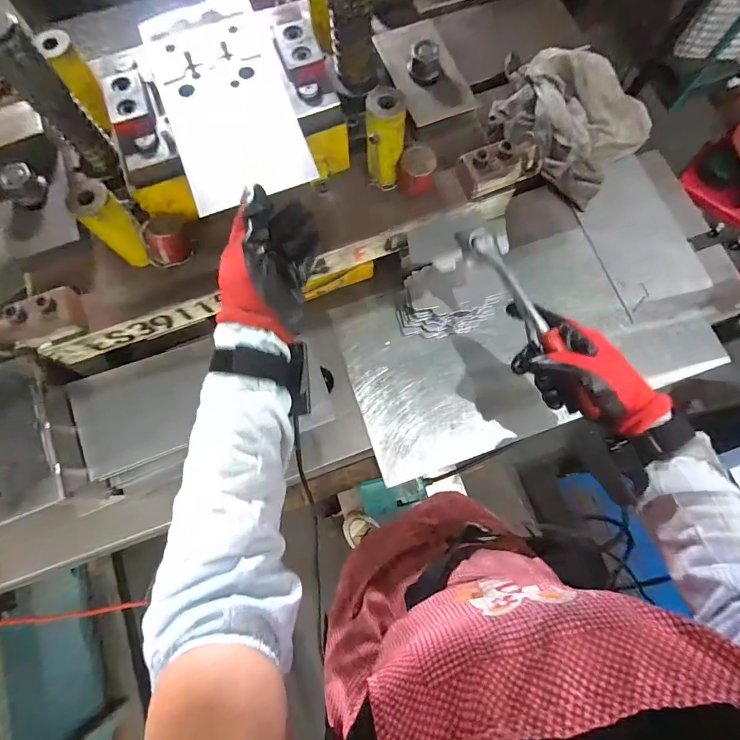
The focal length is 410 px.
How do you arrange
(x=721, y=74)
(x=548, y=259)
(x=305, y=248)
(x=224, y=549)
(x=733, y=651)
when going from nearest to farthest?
(x=733, y=651)
(x=224, y=549)
(x=305, y=248)
(x=548, y=259)
(x=721, y=74)

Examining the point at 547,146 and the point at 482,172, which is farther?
the point at 547,146

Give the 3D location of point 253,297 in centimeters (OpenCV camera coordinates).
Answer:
(-9.4, -5.8, 32.9)

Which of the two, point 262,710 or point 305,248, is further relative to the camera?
point 305,248

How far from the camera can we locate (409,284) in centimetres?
54.3

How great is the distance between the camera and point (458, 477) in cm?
133.4

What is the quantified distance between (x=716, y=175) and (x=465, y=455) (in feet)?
2.984

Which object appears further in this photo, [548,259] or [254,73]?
[548,259]

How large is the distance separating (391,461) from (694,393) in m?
1.765

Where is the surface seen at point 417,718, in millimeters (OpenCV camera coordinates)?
(22, 165, 194)

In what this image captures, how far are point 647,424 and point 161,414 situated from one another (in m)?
0.529

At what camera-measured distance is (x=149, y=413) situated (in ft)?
1.659

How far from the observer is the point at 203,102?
42.5 cm

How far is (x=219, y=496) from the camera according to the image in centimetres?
29.4

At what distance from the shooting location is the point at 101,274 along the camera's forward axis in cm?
46.2

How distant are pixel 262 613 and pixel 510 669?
0.151 m

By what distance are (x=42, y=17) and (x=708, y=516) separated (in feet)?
6.953

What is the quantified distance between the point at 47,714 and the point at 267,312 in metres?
1.290

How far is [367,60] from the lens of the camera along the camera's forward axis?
1.501 ft

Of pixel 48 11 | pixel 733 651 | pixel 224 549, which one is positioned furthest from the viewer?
pixel 48 11

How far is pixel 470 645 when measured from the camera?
0.719 ft

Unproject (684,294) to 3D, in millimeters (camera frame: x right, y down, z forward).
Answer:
(454, -109, 592)

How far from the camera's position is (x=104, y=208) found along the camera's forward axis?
1.274ft
